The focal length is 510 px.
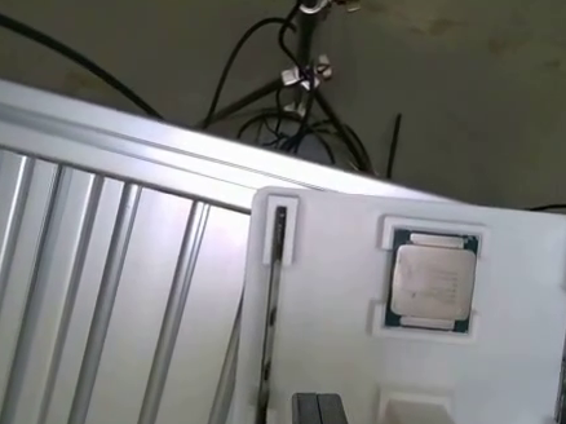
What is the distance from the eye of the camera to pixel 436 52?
1.13 m

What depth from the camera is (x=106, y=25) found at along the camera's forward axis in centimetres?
112.1

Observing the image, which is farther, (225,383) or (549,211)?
(549,211)

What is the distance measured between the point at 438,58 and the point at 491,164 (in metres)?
0.26

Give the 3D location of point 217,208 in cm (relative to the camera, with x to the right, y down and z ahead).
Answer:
(-3.7, -0.2, 28.7)

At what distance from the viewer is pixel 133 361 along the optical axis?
0.949 ft

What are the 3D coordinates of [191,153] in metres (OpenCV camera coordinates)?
(-0.051, -0.033, 0.285)

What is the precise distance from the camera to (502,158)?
3.718 feet

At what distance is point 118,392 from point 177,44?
0.97 meters

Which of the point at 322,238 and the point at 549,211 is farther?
the point at 549,211

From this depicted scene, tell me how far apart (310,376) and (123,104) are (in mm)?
990

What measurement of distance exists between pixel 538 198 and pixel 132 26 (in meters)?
0.98

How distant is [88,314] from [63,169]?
0.08m

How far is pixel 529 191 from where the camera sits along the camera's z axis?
113.4 cm

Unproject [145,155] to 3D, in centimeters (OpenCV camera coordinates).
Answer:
(-7.7, -3.1, 28.5)

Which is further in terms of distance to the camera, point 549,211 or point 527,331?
point 549,211

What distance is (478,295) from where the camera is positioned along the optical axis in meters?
0.28

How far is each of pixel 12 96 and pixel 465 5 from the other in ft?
3.58

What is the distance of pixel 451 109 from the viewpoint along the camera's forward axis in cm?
113.2

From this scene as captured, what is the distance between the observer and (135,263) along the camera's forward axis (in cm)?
28.8

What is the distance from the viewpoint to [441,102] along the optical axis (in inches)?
44.54
